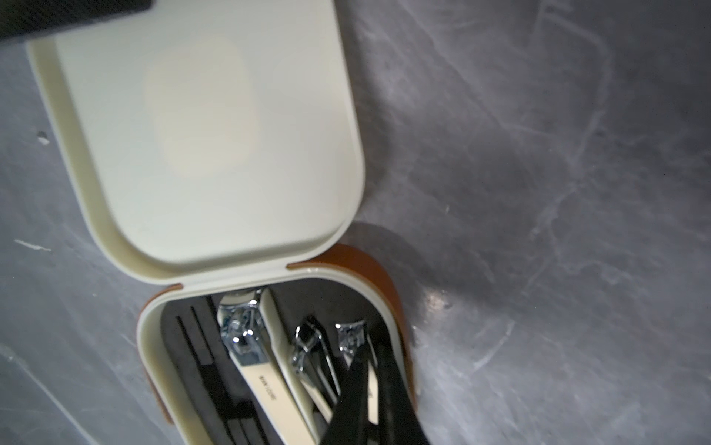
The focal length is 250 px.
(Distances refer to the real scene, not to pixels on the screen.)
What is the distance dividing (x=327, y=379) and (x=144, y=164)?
0.343 feet

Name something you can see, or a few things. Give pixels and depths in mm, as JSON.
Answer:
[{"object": "cream lid", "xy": [200, 135], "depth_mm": 88}, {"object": "open cream rounded-square plastic case", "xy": [148, 331], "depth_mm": 101}, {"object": "outermost clipper", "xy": [352, 337], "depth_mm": 97}]

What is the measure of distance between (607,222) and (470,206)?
4.7cm

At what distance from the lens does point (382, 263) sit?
0.101 m

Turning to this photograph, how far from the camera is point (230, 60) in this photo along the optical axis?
81 millimetres

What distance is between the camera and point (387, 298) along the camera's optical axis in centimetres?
9.1

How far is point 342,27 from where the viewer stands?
0.259 feet

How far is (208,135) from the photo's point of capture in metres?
0.088

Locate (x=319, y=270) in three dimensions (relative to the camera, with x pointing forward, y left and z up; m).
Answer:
(0.088, 0.014, -0.017)

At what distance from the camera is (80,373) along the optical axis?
136mm

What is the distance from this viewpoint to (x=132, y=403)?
0.453 ft

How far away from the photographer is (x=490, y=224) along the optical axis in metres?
0.093

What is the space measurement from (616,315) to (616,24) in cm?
9.5

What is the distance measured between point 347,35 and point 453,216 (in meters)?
0.068

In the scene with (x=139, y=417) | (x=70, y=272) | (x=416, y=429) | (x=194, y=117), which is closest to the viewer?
(x=416, y=429)

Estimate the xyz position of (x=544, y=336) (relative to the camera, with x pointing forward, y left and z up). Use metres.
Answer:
(0.102, -0.076, -0.045)

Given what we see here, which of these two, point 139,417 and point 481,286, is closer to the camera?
point 481,286

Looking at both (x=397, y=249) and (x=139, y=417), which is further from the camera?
(x=139, y=417)
